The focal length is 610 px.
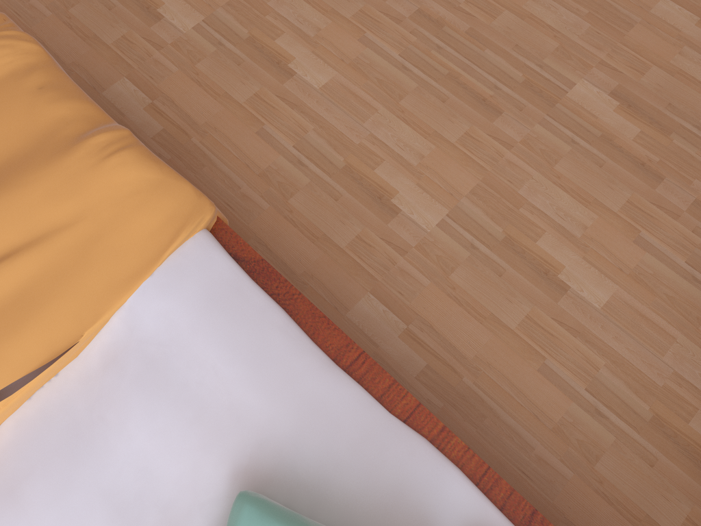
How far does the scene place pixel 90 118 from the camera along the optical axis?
106 cm

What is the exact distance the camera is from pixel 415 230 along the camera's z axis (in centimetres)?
131

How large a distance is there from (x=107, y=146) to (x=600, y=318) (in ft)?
3.23

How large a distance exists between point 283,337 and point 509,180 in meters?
0.71

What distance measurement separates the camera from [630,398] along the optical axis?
117 centimetres

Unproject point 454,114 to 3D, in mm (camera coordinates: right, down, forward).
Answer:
(245, -350, 1436)

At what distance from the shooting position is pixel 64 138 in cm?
101

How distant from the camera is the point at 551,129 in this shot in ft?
4.66

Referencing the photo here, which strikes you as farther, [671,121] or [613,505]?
[671,121]

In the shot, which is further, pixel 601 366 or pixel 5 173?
pixel 601 366

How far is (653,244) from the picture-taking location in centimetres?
130

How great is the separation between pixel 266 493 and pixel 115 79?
111 centimetres

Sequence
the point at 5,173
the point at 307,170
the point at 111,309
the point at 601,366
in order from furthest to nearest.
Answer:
the point at 307,170, the point at 601,366, the point at 5,173, the point at 111,309

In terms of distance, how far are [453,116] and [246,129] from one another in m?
0.49

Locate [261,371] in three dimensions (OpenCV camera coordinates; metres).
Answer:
(-0.13, 0.16, 0.87)

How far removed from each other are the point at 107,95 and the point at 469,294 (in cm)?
98

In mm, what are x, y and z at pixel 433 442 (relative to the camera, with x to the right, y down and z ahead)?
(119, 257, 869)

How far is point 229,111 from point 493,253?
699mm

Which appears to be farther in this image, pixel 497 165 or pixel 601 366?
pixel 497 165

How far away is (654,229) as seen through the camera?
1316 mm

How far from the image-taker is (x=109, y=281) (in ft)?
3.02

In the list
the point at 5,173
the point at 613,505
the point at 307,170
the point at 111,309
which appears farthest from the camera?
the point at 307,170

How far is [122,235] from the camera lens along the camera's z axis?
94cm
